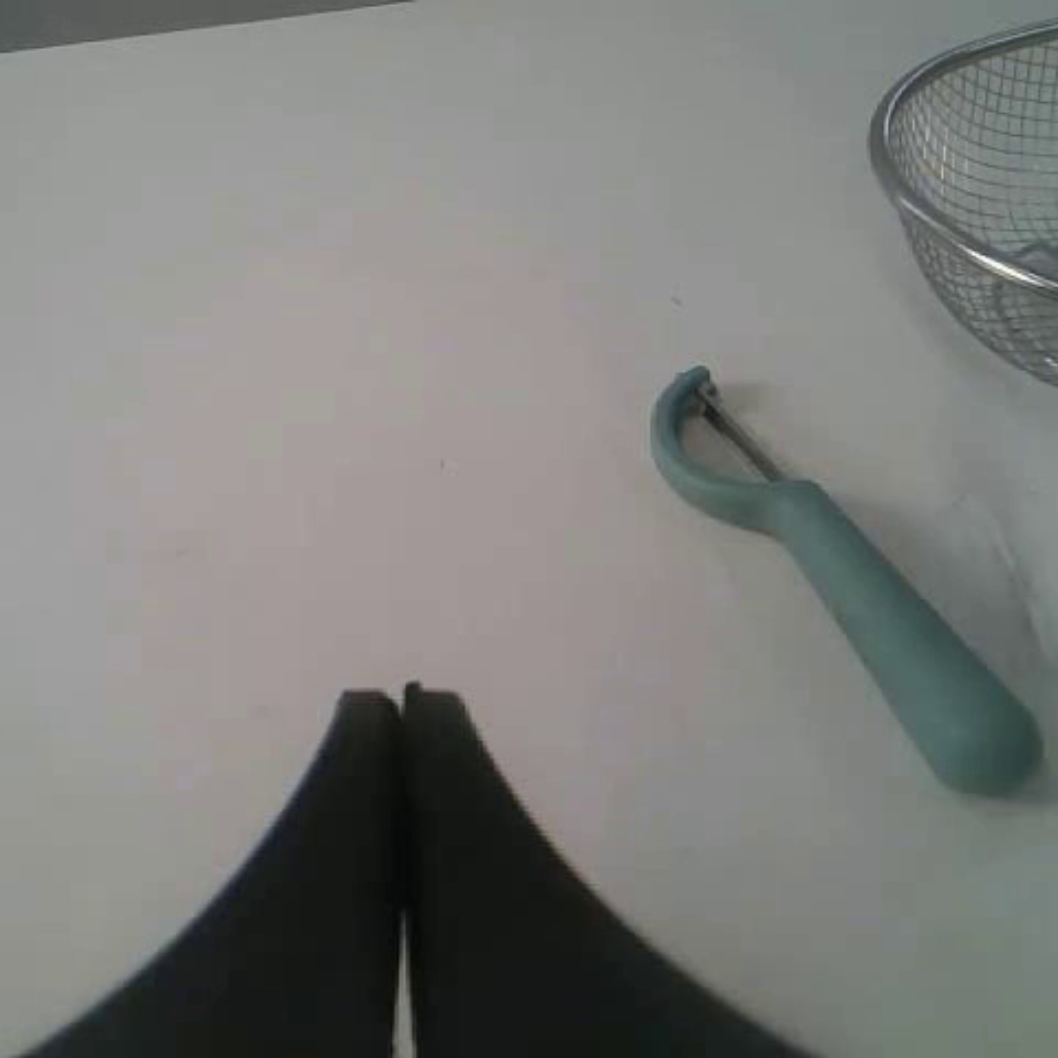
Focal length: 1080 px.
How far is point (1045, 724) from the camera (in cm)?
25.9
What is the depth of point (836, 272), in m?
0.411
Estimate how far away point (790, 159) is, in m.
0.479
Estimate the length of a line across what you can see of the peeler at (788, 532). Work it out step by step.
Actual span ≈ 15.5 cm
Endpoints: (662, 394), (1020, 784)
Span in pixels = sqrt((1020 - 662)^2 + (784 - 394)^2) = 529 px
